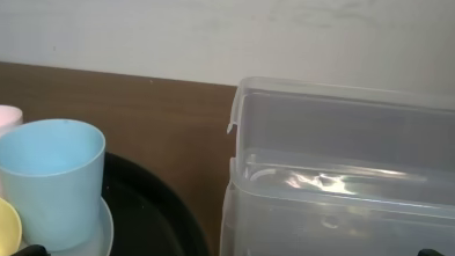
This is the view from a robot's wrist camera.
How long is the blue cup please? about 98mm
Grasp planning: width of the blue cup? about 70mm
